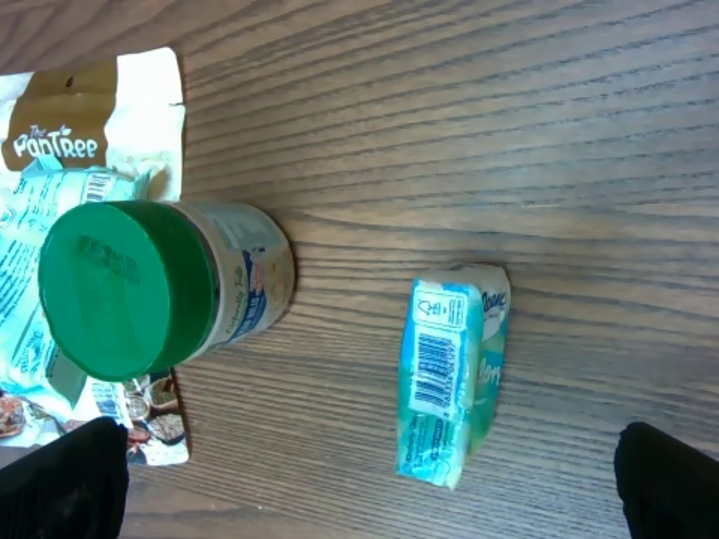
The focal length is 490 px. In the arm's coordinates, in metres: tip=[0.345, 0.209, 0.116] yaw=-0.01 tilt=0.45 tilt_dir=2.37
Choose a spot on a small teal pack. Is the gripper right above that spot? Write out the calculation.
Small teal pack: at (451, 373)
Going straight down, the gripper lands at: (455, 348)
Gap right in the image ≈ -0.001 m
Gap up in the image ≈ -0.010 m
Image right, in the arm's axes = (cos(yaw), sin(yaw)) = (cos(-0.01), sin(-0.01)) = (1.000, -0.010)
Image up, in the arm's axes = (-sin(yaw), cos(yaw)) = (0.010, 1.000)
Move = gap right × image right + gap up × image up = -0.001 × (1.000, -0.010) + (-0.010) × (0.010, 1.000) = (-0.001, -0.010) m
New position = tip + move = (0.345, 0.209) + (-0.001, -0.010) = (0.344, 0.199) m
Distance to move = √((-0.001)² + (-0.010)²) = 0.010 m
Lined up (within 0.02 m)? 0.010 < 0.02, so yes
